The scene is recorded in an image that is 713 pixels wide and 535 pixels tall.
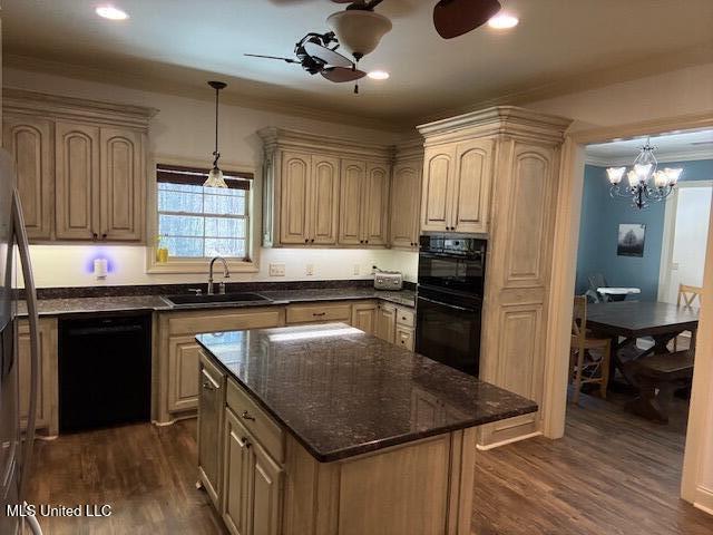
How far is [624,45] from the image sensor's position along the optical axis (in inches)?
107

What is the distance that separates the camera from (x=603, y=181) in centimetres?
716

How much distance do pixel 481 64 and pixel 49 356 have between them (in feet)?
11.3

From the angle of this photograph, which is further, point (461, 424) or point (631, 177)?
point (631, 177)

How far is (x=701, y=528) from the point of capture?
2607 mm

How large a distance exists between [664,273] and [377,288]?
434cm

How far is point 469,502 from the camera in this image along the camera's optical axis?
183cm

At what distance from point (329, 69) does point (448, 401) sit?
1614mm

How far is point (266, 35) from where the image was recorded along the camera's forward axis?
9.09 feet

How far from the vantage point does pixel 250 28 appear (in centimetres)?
269

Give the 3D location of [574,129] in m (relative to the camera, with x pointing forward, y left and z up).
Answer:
(3.44, -1.56, 0.99)

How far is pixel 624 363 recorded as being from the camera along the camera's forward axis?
15.1 feet

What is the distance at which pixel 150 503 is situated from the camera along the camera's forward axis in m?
2.62

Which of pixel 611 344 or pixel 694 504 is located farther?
pixel 611 344

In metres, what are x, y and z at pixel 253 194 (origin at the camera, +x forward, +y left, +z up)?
(4.42, 0.95, 0.67)

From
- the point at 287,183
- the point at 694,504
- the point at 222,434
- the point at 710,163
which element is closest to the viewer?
the point at 222,434

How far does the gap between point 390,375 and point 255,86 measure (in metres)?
2.77

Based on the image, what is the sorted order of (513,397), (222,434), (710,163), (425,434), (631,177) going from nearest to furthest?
(425,434)
(513,397)
(222,434)
(631,177)
(710,163)

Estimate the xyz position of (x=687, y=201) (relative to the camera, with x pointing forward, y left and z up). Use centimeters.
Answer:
(636, -441, 88)

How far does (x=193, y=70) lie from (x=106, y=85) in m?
0.78

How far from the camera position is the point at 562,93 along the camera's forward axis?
3.52 meters

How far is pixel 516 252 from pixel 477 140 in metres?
0.84

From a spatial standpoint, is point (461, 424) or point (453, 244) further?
point (453, 244)
